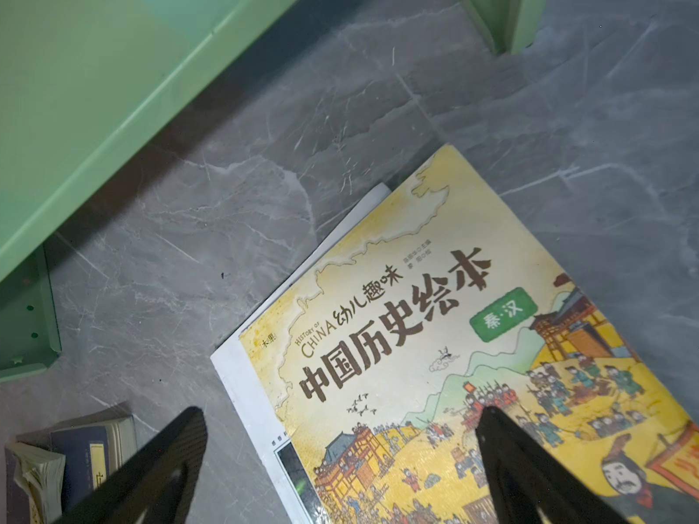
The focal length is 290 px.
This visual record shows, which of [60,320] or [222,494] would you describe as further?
[60,320]

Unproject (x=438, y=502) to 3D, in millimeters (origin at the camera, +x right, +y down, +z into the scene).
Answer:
(50, 126, 169)

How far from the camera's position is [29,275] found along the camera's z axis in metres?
0.319

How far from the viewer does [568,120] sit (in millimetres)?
161

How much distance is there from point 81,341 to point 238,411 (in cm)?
22.1

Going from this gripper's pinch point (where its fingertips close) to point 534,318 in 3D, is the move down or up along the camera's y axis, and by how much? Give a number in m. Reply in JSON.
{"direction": "up", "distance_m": 0.022}

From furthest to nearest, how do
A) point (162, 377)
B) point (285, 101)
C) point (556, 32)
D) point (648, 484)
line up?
point (162, 377), point (285, 101), point (556, 32), point (648, 484)

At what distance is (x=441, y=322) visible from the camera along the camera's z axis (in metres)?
0.176

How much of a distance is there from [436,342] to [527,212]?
86 mm

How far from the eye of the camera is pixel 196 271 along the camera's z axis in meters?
0.254

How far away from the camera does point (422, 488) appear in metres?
0.173

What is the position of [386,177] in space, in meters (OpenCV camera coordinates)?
(0.024, -0.053, 0.197)

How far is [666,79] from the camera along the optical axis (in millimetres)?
148

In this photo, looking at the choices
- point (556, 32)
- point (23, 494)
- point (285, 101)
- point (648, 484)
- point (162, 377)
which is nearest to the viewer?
point (648, 484)

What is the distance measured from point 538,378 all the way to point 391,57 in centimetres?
20.3

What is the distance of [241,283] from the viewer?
0.236m

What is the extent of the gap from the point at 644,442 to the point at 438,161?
0.524ft

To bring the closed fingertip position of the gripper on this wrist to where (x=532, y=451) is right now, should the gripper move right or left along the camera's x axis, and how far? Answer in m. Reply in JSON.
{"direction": "right", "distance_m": 0.047}

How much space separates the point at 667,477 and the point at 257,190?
0.274 meters

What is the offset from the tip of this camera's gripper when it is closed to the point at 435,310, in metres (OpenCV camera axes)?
(0.054, -0.022, 0.082)

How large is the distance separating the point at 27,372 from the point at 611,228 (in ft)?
1.638

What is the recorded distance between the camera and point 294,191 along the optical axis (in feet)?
0.728

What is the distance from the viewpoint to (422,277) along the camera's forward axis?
183 mm

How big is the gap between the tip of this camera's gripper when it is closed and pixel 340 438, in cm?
11.8

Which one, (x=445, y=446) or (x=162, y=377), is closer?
(x=445, y=446)

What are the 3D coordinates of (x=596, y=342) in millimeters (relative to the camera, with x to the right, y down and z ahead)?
(120, 36, 147)

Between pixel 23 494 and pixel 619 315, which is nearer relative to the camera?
pixel 619 315
